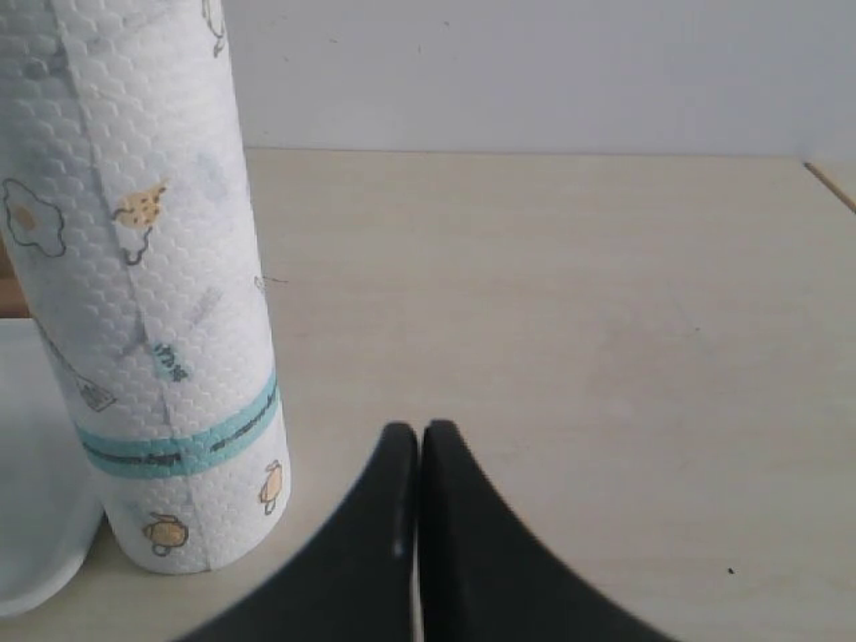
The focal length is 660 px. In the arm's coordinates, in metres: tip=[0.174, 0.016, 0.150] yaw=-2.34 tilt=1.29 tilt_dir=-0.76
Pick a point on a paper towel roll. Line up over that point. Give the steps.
Paper towel roll: at (129, 233)
Spot straight below the gripper: below the image
Offset right in the image: about -0.089 m
Offset up in the image: about 0.096 m
Image right, in the arm's axes = (cos(yaw), sin(yaw)) = (cos(-2.34), sin(-2.34)) = (-0.696, -0.718)
Image up, in the arm's axes = (-sin(yaw), cos(yaw)) = (0.718, -0.696)
Move = offset right * image right + offset up * image up = -0.089 * (-0.696, -0.718) + 0.096 * (0.718, -0.696) = (0.131, -0.003) m
Target = tip + move = (0.174, 0.016) + (0.131, -0.003) = (0.305, 0.013) m
Distance to move = sqrt(0.131^2 + (-0.003)^2) = 0.131 m
Lined up before the move (within 0.02 m)? 0.131 >= 0.02, so no
